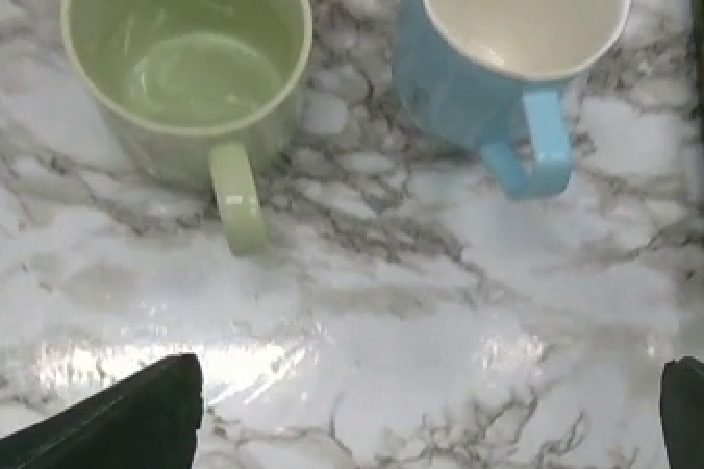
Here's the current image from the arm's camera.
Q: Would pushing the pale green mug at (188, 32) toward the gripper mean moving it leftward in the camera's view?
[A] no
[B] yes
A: A
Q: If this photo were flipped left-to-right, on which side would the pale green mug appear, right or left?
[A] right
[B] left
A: A
